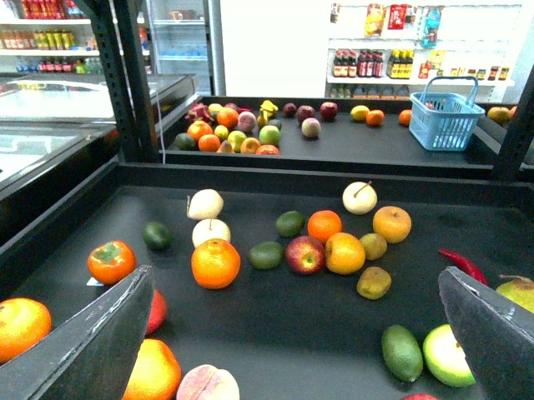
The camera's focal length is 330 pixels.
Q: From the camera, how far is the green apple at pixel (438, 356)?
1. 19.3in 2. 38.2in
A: 1.
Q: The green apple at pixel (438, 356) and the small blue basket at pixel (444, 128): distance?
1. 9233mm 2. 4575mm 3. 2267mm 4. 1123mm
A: 4.
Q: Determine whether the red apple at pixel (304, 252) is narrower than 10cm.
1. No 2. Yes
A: 2.
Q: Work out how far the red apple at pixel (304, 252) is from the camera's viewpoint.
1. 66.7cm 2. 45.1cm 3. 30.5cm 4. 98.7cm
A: 1.
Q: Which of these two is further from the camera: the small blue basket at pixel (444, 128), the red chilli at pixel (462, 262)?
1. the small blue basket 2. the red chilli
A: 1.
